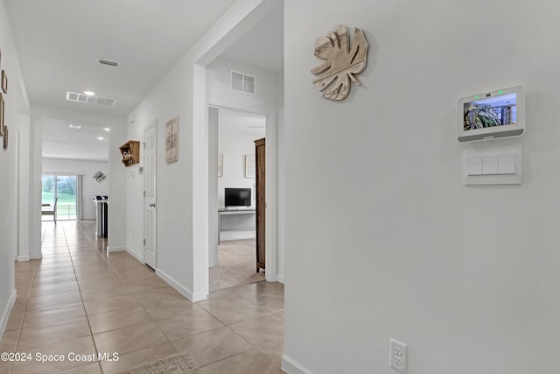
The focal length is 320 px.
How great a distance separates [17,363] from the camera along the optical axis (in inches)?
79.4

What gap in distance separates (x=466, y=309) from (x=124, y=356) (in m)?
2.05

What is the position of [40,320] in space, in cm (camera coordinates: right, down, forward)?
(-201, 112, 270)

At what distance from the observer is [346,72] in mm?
1548

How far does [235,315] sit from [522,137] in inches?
98.1

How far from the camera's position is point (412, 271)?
1272mm

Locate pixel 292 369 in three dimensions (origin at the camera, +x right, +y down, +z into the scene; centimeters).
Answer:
(7, 107, 188)

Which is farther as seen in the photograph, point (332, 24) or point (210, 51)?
point (210, 51)

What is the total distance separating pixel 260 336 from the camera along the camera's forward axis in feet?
7.85

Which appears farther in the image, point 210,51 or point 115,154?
point 115,154

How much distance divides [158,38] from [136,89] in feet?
5.59

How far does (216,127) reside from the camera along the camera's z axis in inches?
182

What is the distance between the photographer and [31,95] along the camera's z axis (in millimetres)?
4812

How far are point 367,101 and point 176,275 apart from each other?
300 cm

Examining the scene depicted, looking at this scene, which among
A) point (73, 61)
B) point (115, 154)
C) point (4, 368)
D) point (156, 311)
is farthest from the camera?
point (115, 154)

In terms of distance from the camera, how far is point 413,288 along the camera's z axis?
4.17 feet

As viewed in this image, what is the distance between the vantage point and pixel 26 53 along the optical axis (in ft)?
11.2

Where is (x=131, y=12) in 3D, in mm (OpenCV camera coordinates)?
(-1224, -1437, 2646)

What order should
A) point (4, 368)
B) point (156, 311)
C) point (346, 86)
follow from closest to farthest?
point (346, 86)
point (4, 368)
point (156, 311)

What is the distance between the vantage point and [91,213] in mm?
13492

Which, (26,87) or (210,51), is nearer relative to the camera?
(210,51)

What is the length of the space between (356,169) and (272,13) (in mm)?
1798

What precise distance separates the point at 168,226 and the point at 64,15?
90.4 inches
